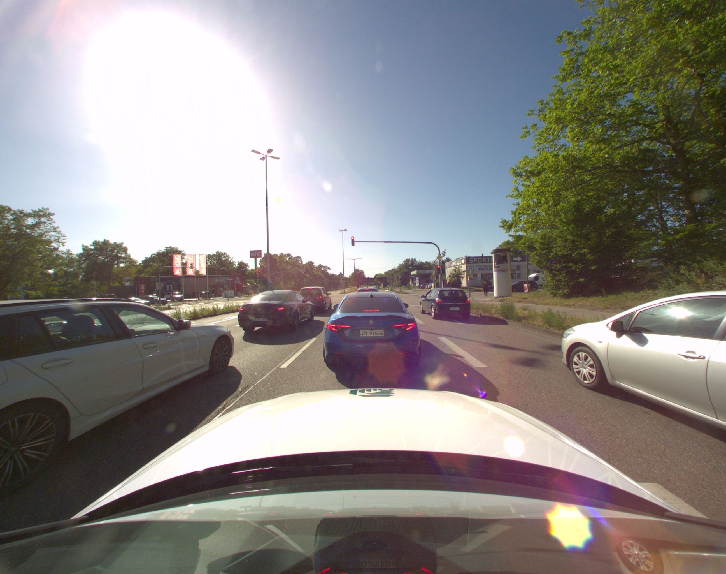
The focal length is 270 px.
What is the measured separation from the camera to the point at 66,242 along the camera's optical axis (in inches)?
881

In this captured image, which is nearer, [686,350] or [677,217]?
[686,350]

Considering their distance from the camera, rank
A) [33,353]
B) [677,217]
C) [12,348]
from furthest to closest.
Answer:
[677,217]
[33,353]
[12,348]

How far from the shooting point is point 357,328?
4.50 m

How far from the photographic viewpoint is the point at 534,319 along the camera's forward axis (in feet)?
31.5

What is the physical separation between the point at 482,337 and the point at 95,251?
10304 cm

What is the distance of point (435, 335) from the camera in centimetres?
835

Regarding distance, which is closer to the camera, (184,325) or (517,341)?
(184,325)

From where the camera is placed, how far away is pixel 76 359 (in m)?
2.56

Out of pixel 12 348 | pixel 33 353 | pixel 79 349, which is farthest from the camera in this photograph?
pixel 79 349

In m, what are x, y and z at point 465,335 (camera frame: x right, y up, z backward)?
(2.98, -1.52, -8.30)

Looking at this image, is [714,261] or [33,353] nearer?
[33,353]

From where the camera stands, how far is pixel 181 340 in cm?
392

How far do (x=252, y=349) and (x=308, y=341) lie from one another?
4.89ft

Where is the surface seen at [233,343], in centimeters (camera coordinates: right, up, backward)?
(-267, -114, -539)

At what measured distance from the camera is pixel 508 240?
262 feet

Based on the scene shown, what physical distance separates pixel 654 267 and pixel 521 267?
159 feet

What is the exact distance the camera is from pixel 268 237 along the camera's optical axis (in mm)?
25918

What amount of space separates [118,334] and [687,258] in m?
15.7

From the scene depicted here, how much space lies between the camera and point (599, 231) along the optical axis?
576 inches

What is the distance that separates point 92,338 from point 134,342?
1332mm

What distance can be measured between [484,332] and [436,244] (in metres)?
16.9

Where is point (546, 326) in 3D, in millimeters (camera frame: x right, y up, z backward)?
(5730, -1312, -8707)
